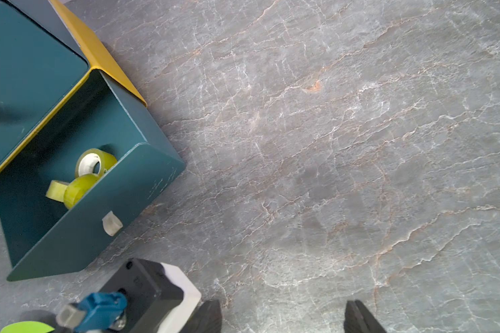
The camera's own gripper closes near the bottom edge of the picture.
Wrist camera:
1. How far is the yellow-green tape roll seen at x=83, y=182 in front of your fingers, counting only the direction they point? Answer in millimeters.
160 mm
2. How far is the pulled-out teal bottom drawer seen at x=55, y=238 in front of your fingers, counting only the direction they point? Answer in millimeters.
111 mm
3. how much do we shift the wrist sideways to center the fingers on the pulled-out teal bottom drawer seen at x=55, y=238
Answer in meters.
0.222 m left
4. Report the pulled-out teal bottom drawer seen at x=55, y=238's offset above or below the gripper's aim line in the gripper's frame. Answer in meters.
0.052 m down
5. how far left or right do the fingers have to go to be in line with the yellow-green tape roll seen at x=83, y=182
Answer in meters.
0.219 m left
